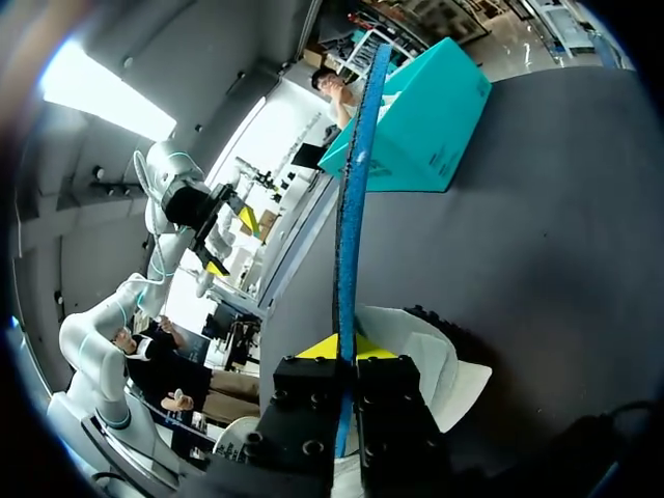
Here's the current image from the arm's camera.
Operator: Does the spot at (399, 243) or the insole @ (353, 208) sit farther from the camera? Answer in a sentence.
Robot: Looking at the spot at (399, 243) and the insole @ (353, 208), the one further back is the spot at (399, 243).
Operator: Depth order question: does the spot at (287, 214) come after the spot at (268, 167) going away from the camera? Write 1 for yes and 0 for no.
Robot: 0
Operator: How far is it from the insole @ (353, 208) over to the spot at (201, 244)? Tell me briefly.
Robot: Straight-line distance, the insole @ (353, 208) to the spot at (201, 244): 35.3 cm.
Operator: Now find how far the spot at (510, 132) is from the spot at (399, 243). Answer in a sentence.
Robot: The actual distance between the spot at (399, 243) and the spot at (510, 132) is close to 24.9 cm.
Operator: Camera-to-spot at (201, 244) range? Answer in a sentence.
Robot: By my estimate, the spot at (201, 244) is 31.6 cm from the camera.
